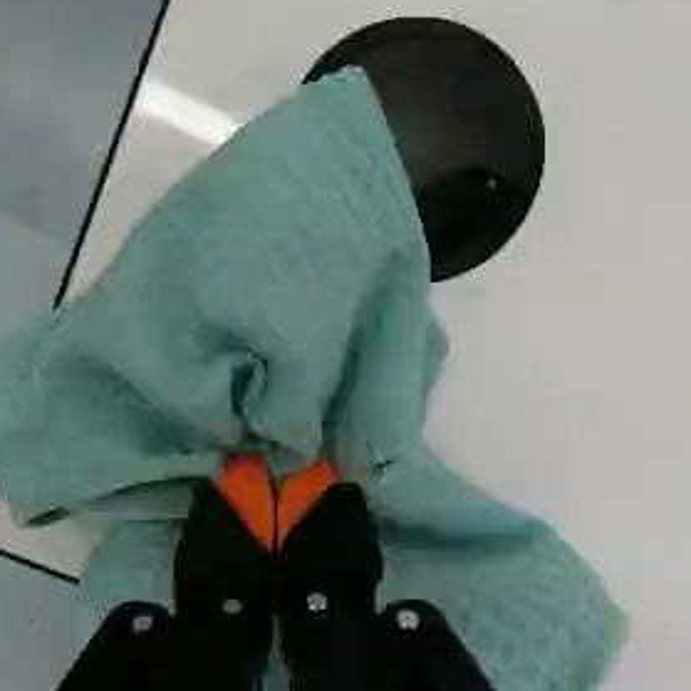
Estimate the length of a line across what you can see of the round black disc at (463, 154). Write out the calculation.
Physical size: about 8.4 cm
Opposite edges: (381, 23), (511, 231)
Size in pixels = sqrt((511 - 381)^2 + (231 - 23)^2) = 245 px
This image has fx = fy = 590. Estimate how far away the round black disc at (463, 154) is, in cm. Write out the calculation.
Distance from the camera = focal length * physical size / size in pixels = 590 * 8.4 / 245 = 20.2 cm
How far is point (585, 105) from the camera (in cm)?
20.4
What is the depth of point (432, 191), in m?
0.205
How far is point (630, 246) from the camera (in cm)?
20.9
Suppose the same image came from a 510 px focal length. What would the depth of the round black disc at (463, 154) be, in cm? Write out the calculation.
Distance from the camera = focal length * physical size / size in pixels = 510 * 8.4 / 245 = 17.5 cm
